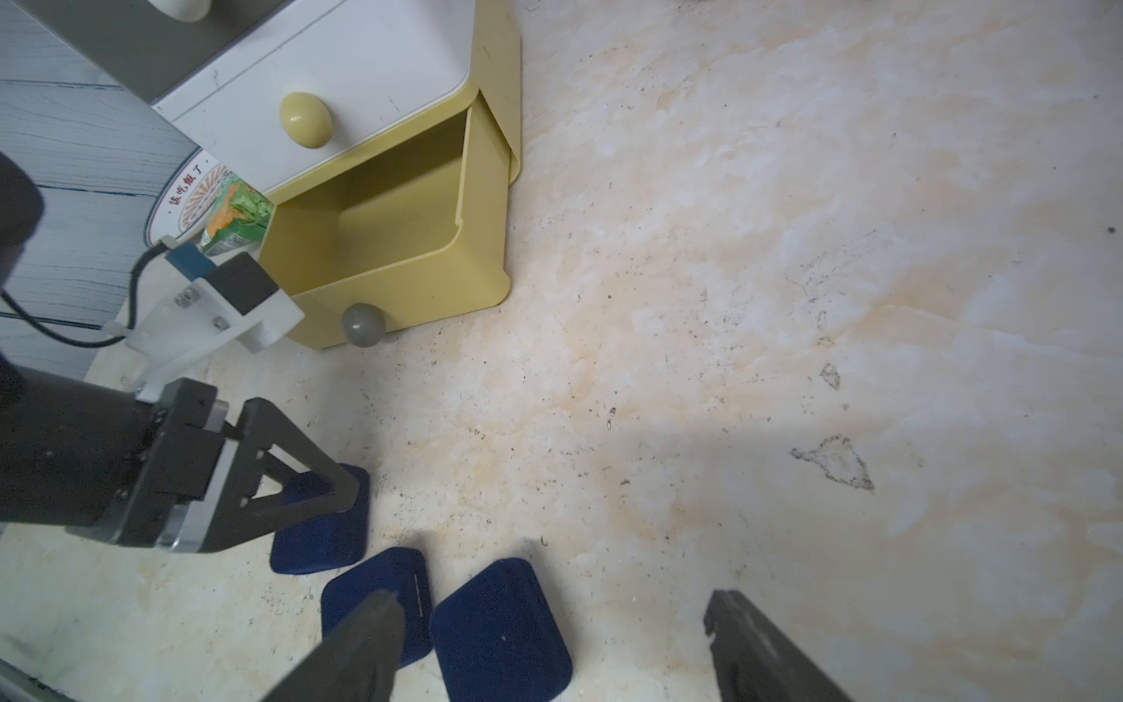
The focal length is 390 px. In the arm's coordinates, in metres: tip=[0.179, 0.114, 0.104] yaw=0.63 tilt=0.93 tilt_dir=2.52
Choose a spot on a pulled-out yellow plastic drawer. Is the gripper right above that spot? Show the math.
Pulled-out yellow plastic drawer: at (392, 237)
Where the gripper would land: (641, 578)
Error right in the image ≈ -0.193 m
Error up in the image ≈ 0.239 m
Image right, in the arm's axes = (cos(yaw), sin(yaw)) = (cos(0.63), sin(0.63)) = (0.808, 0.589)
Image up, in the arm's axes = (-sin(yaw), cos(yaw)) = (-0.589, 0.808)
Move = error right * image right + error up * image up = -0.193 * (0.808, 0.589) + 0.239 * (-0.589, 0.808) = (-0.297, 0.079) m
New position = tip + move = (0.179, 0.114) + (-0.297, 0.079) = (-0.118, 0.193) m
Distance to move = sqrt((-0.297)^2 + 0.079^2) = 0.307 m
Lined up (within 0.02 m)? 0.307 >= 0.02, so no
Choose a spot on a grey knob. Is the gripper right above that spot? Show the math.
Grey knob: at (364, 320)
Where the gripper would land: (641, 578)
Error right in the image ≈ -0.164 m
Error up in the image ≈ 0.140 m
Image right, in the arm's axes = (cos(yaw), sin(yaw)) = (cos(0.63), sin(0.63)) = (0.808, 0.589)
Image up, in the arm's axes = (-sin(yaw), cos(yaw)) = (-0.589, 0.808)
Move = error right * image right + error up * image up = -0.164 * (0.808, 0.589) + 0.140 * (-0.589, 0.808) = (-0.215, 0.017) m
New position = tip + move = (0.179, 0.114) + (-0.215, 0.017) = (-0.036, 0.131) m
Distance to move = sqrt((-0.215)^2 + 0.017^2) = 0.216 m
Lined up (within 0.02 m)? 0.216 >= 0.02, so no
